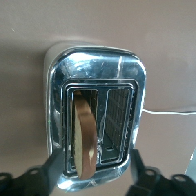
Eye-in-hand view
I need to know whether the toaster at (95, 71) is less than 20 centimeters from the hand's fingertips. Yes.
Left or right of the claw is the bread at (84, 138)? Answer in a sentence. The side of the gripper that the bread at (84, 138) is on is the left.
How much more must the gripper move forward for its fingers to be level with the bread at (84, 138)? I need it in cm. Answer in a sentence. For the fingertips to be even with the bread at (84, 138), the arm must advance 1.3 centimeters.
